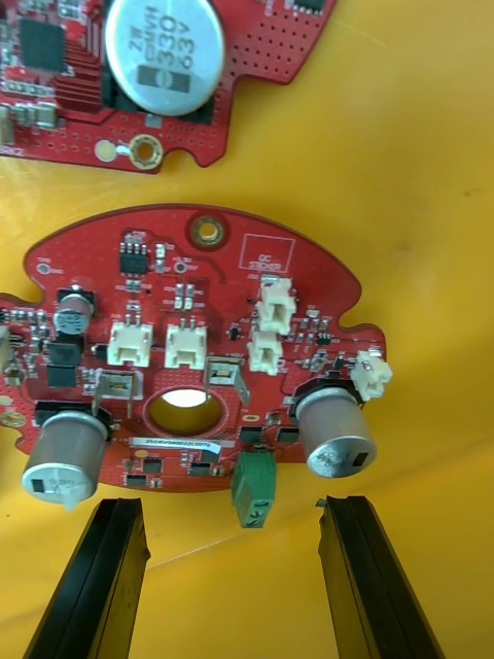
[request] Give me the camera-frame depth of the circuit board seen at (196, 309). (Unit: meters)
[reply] 0.083 metres
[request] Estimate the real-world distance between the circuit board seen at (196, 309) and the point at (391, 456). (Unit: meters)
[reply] 0.087 metres
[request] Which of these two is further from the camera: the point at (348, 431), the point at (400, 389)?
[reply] The point at (400, 389)
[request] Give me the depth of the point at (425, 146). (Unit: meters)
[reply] 0.084 metres
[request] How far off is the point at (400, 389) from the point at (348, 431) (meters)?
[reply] 0.036 metres
